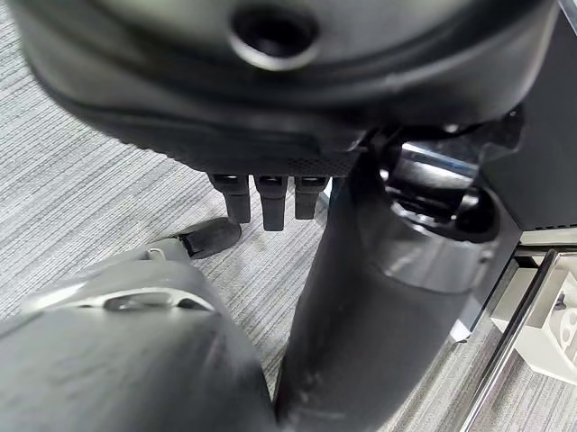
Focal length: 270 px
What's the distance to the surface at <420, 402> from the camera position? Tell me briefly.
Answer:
About 0.729 metres from the camera.
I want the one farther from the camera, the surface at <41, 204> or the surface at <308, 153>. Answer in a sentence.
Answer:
My answer is the surface at <41, 204>.
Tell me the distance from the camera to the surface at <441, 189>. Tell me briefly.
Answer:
Estimated at 0.079 metres.
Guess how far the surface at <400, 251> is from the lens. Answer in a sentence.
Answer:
It's 0.078 metres away.
